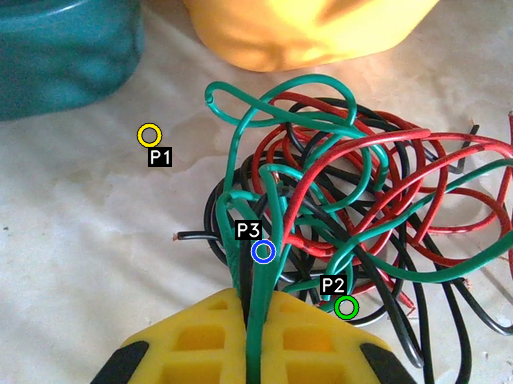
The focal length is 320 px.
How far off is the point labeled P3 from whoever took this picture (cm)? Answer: 7.1 centimetres.
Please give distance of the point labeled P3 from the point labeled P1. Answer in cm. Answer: 11.1 centimetres.
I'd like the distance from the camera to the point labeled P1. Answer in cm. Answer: 15.9 centimetres.
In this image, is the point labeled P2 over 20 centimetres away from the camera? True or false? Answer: False.
